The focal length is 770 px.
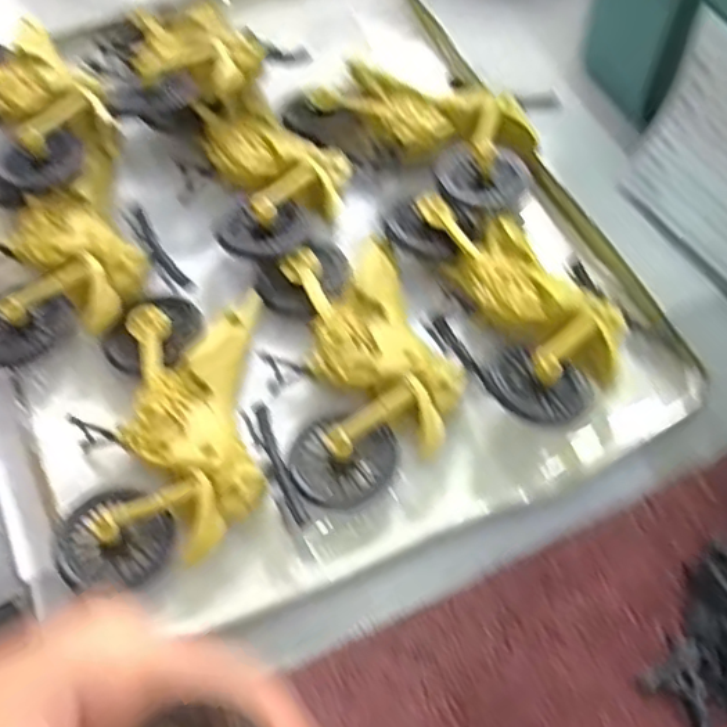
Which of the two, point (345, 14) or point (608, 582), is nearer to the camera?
point (608, 582)

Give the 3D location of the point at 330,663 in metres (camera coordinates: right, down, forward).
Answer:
(-0.011, 0.097, 0.244)

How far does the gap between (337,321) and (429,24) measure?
196mm

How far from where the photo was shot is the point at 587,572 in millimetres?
259

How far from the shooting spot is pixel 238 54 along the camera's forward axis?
1.084 ft

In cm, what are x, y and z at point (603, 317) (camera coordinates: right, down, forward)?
(8.8, -1.6, 28.7)

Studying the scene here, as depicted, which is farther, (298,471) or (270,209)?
(270,209)

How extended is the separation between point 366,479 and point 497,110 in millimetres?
170

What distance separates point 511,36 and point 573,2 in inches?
1.32

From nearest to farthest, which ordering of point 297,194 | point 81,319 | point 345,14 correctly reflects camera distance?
point 81,319
point 297,194
point 345,14

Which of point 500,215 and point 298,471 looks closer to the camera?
point 298,471

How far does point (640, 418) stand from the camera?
0.278m

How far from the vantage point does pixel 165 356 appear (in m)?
0.288

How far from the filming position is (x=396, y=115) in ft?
1.118

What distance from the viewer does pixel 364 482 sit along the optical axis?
0.264 m

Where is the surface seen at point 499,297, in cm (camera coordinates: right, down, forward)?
(5.0, -2.4, 28.7)

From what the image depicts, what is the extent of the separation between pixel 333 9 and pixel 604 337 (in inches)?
9.03

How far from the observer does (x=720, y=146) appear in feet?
1.019

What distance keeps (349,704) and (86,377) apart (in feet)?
0.507

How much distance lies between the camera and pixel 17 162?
1.040ft

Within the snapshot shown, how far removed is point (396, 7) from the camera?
40.5 centimetres

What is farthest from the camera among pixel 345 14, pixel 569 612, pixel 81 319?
pixel 345 14

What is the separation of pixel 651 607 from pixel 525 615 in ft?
0.138
